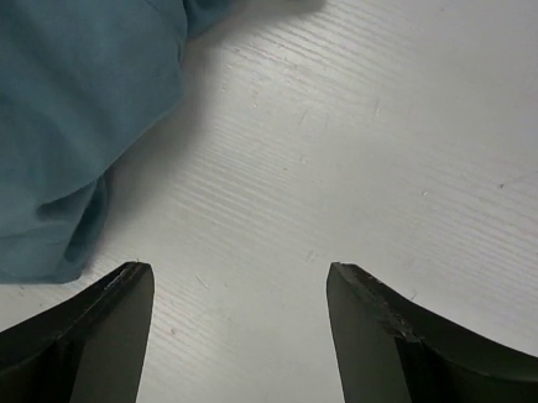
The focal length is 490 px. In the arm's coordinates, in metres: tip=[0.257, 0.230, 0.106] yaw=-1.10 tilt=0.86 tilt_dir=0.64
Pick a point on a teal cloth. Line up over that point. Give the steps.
Teal cloth: pixel (15, 37)
Where the gripper would land: (281, 242)
Error right in the image ≈ -0.106 m
Error up in the image ≈ 0.094 m
Image right, in the arm's axes = (cos(yaw), sin(yaw)) = (cos(-1.10), sin(-1.10)) = (0.454, -0.891)
Image up, in the arm's axes = (-sin(yaw), cos(yaw)) = (0.891, 0.454)
Move = error right * image right + error up * image up = -0.106 * (0.454, -0.891) + 0.094 * (0.891, 0.454) = (0.036, 0.137) m
New position = tip + move = (0.257, 0.230) + (0.036, 0.137) = (0.293, 0.367) m
Distance to move = sqrt(0.036^2 + 0.137^2) = 0.142 m
Lined up already (within 0.02 m)? 0.142 >= 0.02, so no
